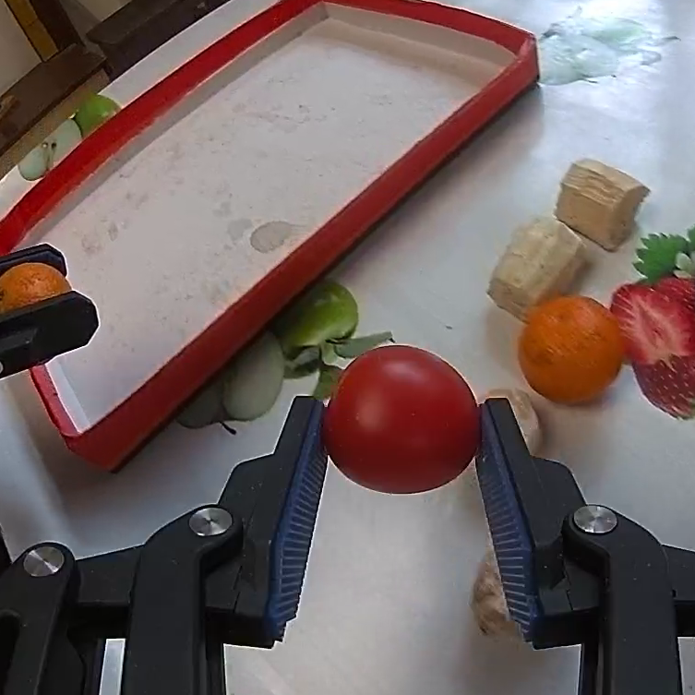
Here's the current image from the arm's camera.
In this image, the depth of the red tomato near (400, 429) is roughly 105mm.
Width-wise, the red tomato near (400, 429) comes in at 31mm.
